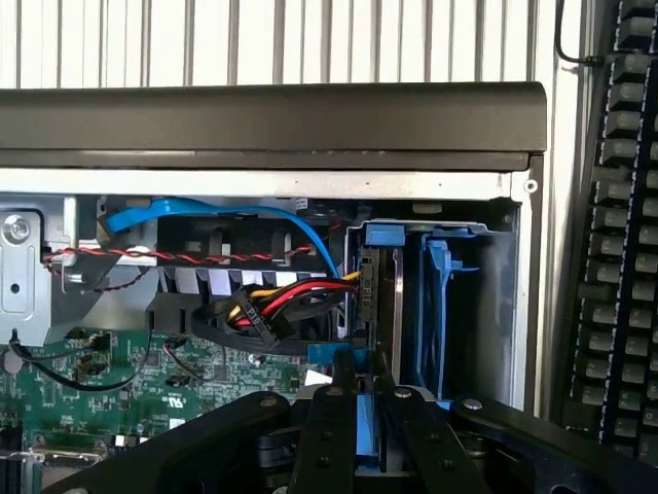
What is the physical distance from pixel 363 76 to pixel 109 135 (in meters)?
0.227

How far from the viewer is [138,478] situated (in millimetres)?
71

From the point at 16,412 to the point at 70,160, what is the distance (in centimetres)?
29.8

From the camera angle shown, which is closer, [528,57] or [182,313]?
[182,313]

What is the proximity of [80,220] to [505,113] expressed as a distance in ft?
0.617

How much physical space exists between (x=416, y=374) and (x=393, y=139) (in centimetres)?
12.0

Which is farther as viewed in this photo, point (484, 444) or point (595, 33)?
point (595, 33)

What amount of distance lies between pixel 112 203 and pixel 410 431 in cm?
18.5

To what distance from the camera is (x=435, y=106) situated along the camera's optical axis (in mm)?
155

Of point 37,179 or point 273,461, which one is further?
point 37,179

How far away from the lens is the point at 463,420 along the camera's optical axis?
0.323ft

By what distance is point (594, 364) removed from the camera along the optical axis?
0.925 ft

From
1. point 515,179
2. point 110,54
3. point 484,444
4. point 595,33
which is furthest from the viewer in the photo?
point 110,54

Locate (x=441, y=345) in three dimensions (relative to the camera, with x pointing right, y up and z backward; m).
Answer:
(0.054, -0.045, -0.194)

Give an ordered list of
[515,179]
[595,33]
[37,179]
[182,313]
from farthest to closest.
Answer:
[595,33] → [182,313] → [37,179] → [515,179]

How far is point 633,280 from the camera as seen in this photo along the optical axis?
0.925 feet

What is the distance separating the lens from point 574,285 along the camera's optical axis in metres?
0.300

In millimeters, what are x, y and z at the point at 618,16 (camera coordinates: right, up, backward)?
(207, 168, -287)

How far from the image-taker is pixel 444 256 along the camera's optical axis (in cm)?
17.9

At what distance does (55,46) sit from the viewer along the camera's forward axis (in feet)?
1.189

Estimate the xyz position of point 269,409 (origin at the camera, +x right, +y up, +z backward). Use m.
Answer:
(-0.014, -0.039, -0.099)

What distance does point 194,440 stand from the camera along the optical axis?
84mm

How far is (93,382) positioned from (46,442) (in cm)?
7.0
